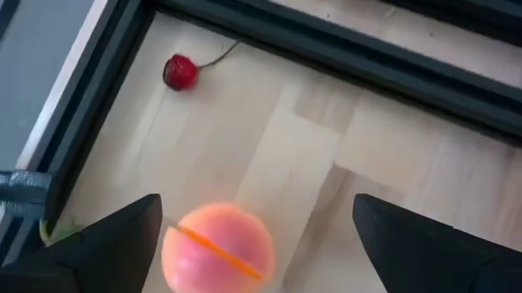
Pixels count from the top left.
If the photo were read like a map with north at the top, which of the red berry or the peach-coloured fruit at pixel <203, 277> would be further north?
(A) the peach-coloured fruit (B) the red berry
B
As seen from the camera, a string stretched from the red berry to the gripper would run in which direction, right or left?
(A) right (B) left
A
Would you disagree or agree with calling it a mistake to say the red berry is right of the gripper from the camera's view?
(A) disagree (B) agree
B
